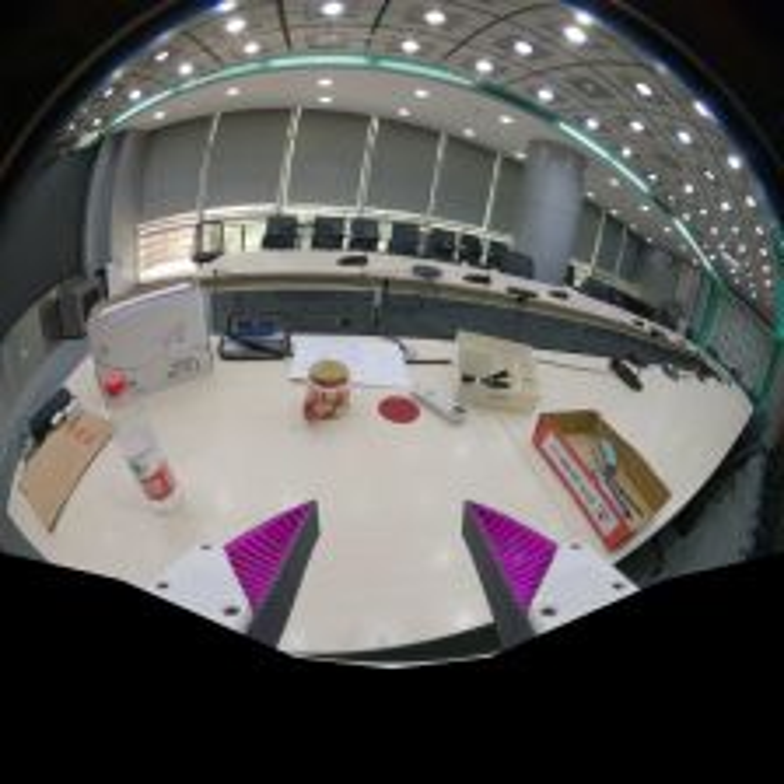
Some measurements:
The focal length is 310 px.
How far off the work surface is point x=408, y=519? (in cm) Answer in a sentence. Its height is 0 cm.
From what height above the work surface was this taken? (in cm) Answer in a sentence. The camera is at 39 cm.
